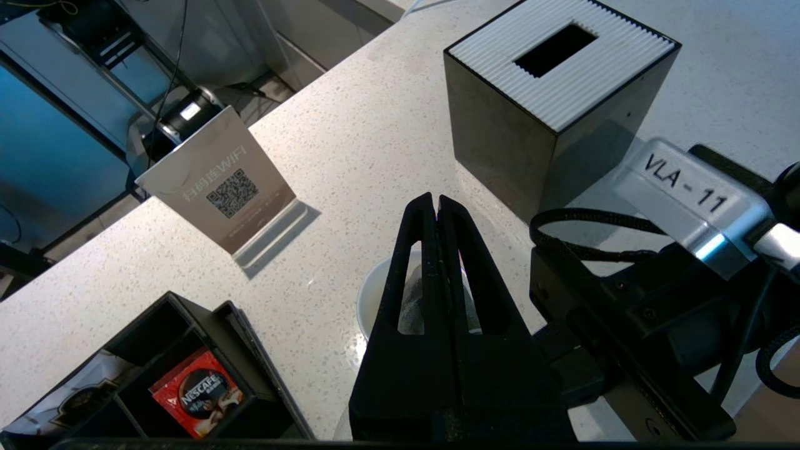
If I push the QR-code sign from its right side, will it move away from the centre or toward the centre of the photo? away from the centre
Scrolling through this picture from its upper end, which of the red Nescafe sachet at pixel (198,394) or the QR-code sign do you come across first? the QR-code sign
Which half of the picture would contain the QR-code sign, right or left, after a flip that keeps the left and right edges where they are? left
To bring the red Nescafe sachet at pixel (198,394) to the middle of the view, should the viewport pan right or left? left
